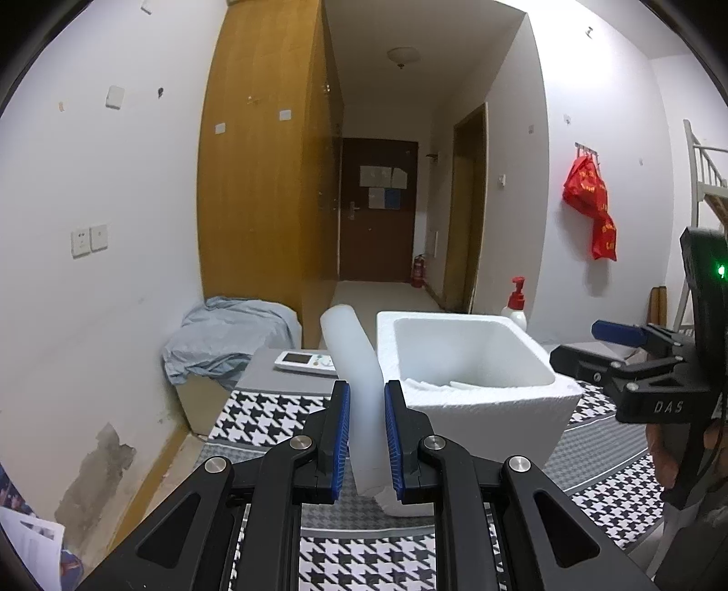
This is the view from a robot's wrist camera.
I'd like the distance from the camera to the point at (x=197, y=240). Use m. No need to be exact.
1.29 m
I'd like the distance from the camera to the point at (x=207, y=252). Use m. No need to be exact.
1.32 m
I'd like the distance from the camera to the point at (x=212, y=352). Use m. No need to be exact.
1.00 m
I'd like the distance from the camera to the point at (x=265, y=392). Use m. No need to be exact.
0.43 m
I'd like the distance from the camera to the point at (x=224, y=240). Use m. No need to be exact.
1.31 m
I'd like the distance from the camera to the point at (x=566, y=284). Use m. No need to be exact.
1.32 m
